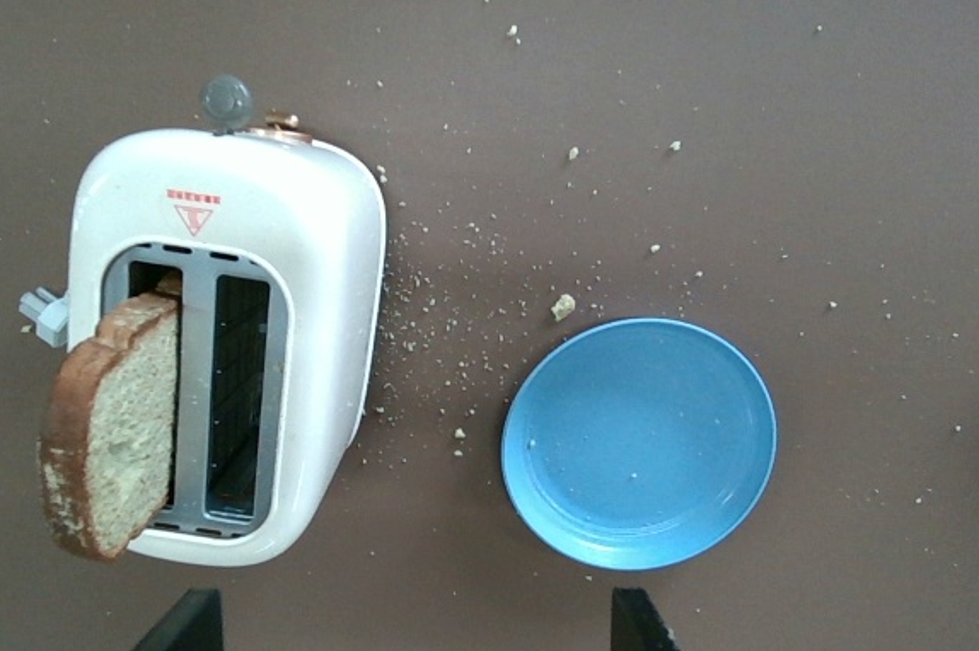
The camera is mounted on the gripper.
Query: For someone standing behind the camera and looking the same way, is the blue plate seen at (638, 443) to their right or left?
Result: right
Query: Is it false that the blue plate seen at (638, 443) sits right of the photo's centre?
Result: no
Query: Would an arrow drawn from the gripper pointing toward the white toaster aim to the left or right?
Result: left
